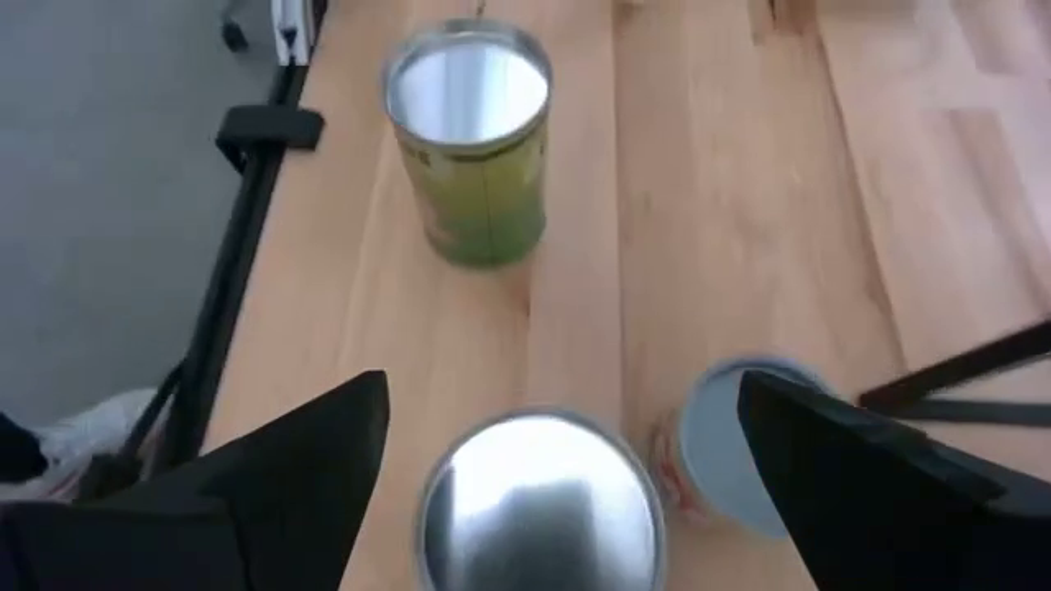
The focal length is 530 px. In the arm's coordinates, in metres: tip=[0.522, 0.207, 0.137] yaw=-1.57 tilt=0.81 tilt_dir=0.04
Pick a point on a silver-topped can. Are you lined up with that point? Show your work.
Silver-topped can: at (542, 503)
Going straight down, the gripper lands at: (565, 438)
Offset right in the picture: about -0.007 m
Offset up in the picture: about -0.018 m
Picture right, in the arm's axes = (cos(yaw), sin(yaw)) = (cos(-1.57), sin(-1.57)) = (0.001, -1.000)
Picture up, in the arm's axes = (-sin(yaw), cos(yaw)) = (1.000, 0.001)
Move = offset right * picture right + offset up * picture up = -0.007 * (0.001, -1.000) + (-0.018) * (1.000, 0.001) = (-0.018, 0.007) m
New position = tip + move = (0.522, 0.207) + (-0.018, 0.007) = (0.504, 0.214) m
Distance to move = sqrt((-0.018)^2 + 0.007^2) = 0.019 m
Lined up (within 0.02 m)? 0.019 < 0.02, so yes
